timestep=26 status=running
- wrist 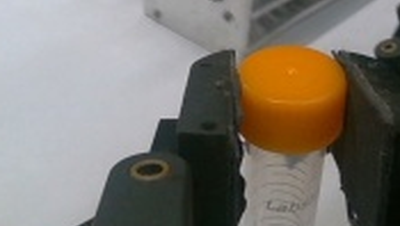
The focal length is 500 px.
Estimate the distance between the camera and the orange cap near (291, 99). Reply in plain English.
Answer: The orange cap near (291, 99) appears at a camera distance of 8.8 centimeters.
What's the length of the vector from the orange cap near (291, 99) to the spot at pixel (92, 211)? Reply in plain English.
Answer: Straight-line distance, the orange cap near (291, 99) to the spot at pixel (92, 211): 19.1 centimeters.
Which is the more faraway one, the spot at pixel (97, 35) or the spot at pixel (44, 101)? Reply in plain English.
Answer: Between the spot at pixel (97, 35) and the spot at pixel (44, 101), the greater distance from the camera belongs to the spot at pixel (97, 35).
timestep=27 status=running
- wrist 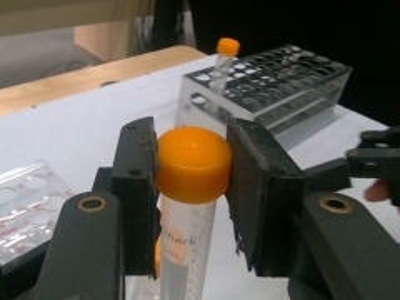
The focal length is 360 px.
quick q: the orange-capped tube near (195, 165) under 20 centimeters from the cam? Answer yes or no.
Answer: Yes.
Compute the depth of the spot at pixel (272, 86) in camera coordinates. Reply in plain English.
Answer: The spot at pixel (272, 86) lies at roughly 44.4 centimeters from the camera.
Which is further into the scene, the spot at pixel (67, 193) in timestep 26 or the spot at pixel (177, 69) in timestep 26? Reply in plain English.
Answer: Seen from the camera, of the spot at pixel (67, 193) in timestep 26 and the spot at pixel (177, 69) in timestep 26 the further one is the spot at pixel (177, 69) in timestep 26.
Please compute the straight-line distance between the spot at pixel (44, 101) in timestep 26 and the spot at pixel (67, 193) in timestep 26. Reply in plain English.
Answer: The spot at pixel (44, 101) in timestep 26 and the spot at pixel (67, 193) in timestep 26 are 7.8 centimeters apart.
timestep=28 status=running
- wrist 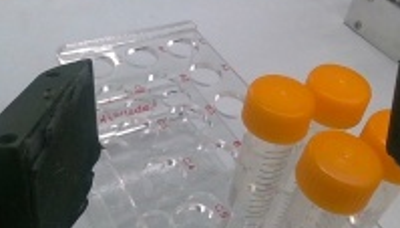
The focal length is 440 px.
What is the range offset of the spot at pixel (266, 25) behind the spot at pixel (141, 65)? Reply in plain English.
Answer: The depth gap between the spot at pixel (141, 65) and the farther spot at pixel (266, 25) is 17.8 centimeters.
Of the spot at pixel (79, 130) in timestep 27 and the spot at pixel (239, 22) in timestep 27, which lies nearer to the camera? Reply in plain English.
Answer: Of the spot at pixel (79, 130) in timestep 27 and the spot at pixel (239, 22) in timestep 27, the camera is closer to the spot at pixel (79, 130) in timestep 27.
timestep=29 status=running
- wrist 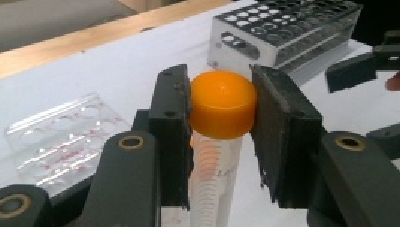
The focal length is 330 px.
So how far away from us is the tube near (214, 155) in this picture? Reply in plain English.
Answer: The range from the camera to the tube near (214, 155) is 9.8 centimeters.
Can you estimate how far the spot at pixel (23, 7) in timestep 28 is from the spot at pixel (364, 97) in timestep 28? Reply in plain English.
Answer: The straight-line distance between the spot at pixel (364, 97) in timestep 28 and the spot at pixel (23, 7) in timestep 28 is 31.5 centimeters.
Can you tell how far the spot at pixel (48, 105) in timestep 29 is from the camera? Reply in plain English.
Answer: The camera sees the spot at pixel (48, 105) in timestep 29 at a depth of 36.9 centimeters.
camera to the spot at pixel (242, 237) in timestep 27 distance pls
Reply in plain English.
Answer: The range from the camera to the spot at pixel (242, 237) in timestep 27 is 9.4 centimeters.
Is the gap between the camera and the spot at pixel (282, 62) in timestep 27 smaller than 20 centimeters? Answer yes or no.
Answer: No.
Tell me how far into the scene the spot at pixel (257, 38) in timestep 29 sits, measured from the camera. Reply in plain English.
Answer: The spot at pixel (257, 38) in timestep 29 sits 39.1 centimeters from the camera.
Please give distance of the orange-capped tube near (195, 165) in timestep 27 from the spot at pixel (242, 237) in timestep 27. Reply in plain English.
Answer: The direct distance between the orange-capped tube near (195, 165) in timestep 27 and the spot at pixel (242, 237) in timestep 27 works out to 2.2 centimeters.
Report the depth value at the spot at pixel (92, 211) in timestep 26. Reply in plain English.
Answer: Relative to the camera, the spot at pixel (92, 211) in timestep 26 sits at a depth of 25.8 centimeters.
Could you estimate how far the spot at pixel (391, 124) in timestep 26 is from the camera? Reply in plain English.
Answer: The distance between the lens and the spot at pixel (391, 124) in timestep 26 is 7.1 centimeters.
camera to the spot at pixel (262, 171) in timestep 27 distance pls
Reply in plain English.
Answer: As far as I can tell, the spot at pixel (262, 171) in timestep 27 is 8.1 centimeters from the camera.
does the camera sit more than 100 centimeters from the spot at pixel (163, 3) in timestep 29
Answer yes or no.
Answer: Yes.
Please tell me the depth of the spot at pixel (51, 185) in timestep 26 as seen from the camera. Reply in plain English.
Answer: The z-distance from the camera to the spot at pixel (51, 185) in timestep 26 is 26.9 centimeters.
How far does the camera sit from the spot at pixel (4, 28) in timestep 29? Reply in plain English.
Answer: The camera is separated from the spot at pixel (4, 28) in timestep 29 by 189.5 centimeters.
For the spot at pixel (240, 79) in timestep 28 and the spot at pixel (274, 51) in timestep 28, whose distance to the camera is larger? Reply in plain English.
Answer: As for the spot at pixel (240, 79) in timestep 28 and the spot at pixel (274, 51) in timestep 28, the farther away is the spot at pixel (274, 51) in timestep 28.
